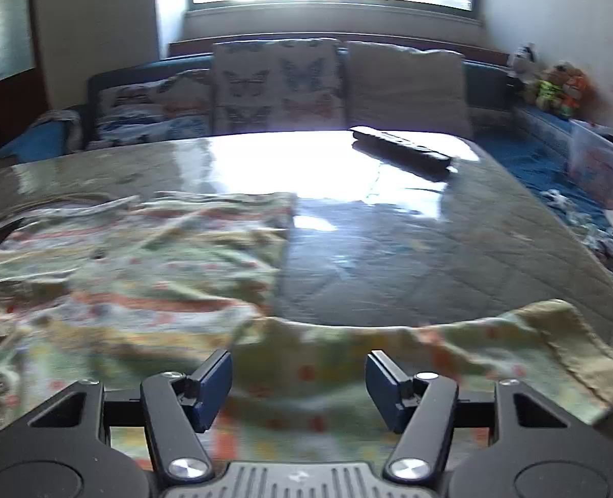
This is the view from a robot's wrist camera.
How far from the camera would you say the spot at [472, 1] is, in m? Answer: About 2.192 metres.
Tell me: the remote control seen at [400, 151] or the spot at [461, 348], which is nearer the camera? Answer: The spot at [461, 348].
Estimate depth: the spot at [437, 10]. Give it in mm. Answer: About 2237 millimetres.
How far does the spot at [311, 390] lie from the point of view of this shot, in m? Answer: About 0.198 metres.
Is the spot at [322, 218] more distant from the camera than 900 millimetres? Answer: Nope.
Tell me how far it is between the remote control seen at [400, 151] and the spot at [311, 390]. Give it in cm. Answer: About 39.1 centimetres.
